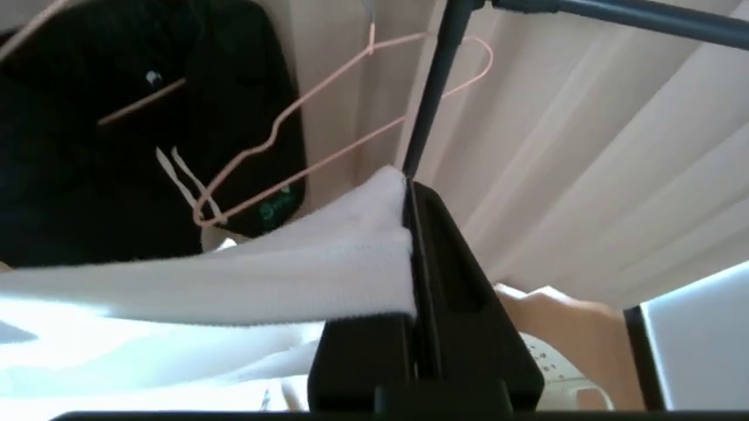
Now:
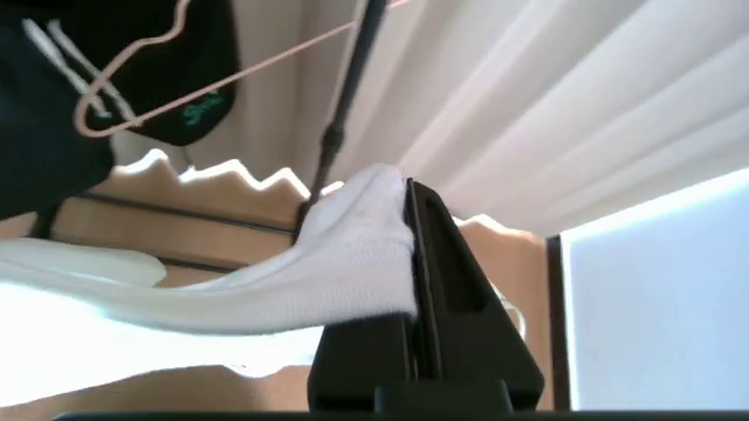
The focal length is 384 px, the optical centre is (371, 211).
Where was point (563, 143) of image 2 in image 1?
[621, 206]
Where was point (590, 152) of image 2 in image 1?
[653, 213]
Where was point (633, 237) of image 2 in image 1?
[727, 301]
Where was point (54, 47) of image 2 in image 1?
[171, 166]
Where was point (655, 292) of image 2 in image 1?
out of view
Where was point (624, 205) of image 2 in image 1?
[706, 266]
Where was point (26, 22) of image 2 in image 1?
[156, 149]
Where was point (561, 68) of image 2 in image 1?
[604, 137]
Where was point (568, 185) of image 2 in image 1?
[636, 249]
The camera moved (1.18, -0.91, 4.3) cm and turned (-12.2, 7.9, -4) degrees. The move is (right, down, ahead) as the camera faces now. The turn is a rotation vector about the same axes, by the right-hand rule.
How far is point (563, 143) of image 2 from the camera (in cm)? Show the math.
Match in image 1: (621, 206)
Lens distortion: small
Corrected for the turn = (621, 206) rotated by (12.2, -7.9, 4) degrees = (558, 141)
Parallax in x = 558 − 563 = -5 px, too small to triangulate
Estimated depth ≈ 91.6 cm
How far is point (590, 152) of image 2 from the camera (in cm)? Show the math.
Match in image 1: (653, 213)
Lens distortion: small
Corrected for the turn = (653, 213) rotated by (12.2, -7.9, 4) degrees = (584, 150)
Parallax in x = 584 − 590 = -6 px, too small to triangulate
Estimated depth ≈ 94.4 cm
